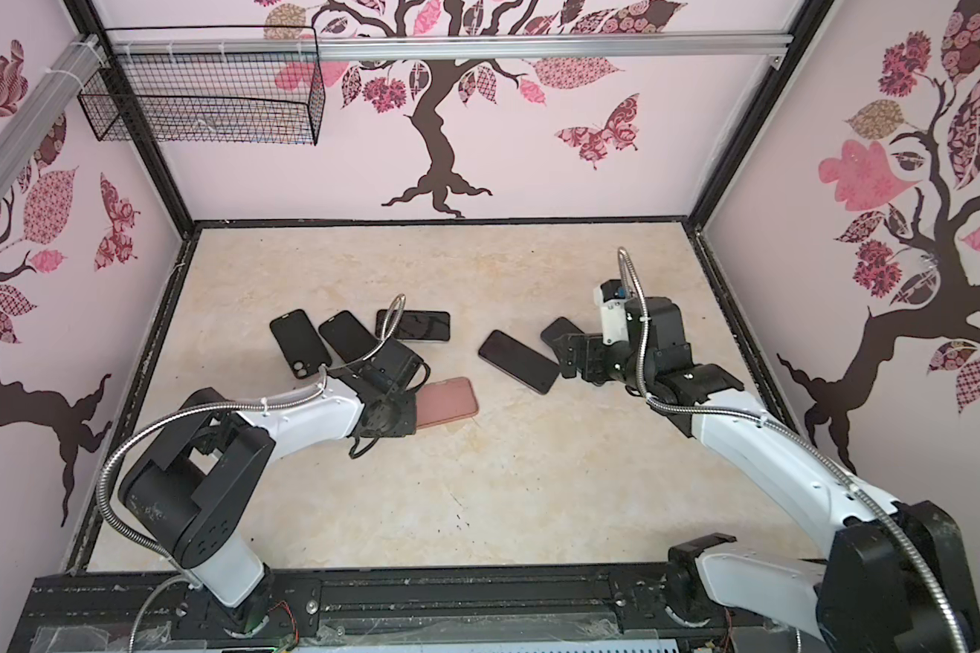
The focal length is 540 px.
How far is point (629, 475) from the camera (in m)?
0.88
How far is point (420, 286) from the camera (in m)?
1.12
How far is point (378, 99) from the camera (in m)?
1.05
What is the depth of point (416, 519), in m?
0.83
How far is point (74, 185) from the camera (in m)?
0.88
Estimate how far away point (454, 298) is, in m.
1.10
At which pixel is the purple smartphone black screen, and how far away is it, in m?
(522, 360), 1.017 m
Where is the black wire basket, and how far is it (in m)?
(167, 84), 0.968 m
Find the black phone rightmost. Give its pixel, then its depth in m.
(560, 327), 1.053 m
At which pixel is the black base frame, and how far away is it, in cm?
(626, 603), 75.1 cm
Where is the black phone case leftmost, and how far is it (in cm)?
(296, 338), 103.5 cm
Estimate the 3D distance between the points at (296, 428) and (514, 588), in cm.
46.0
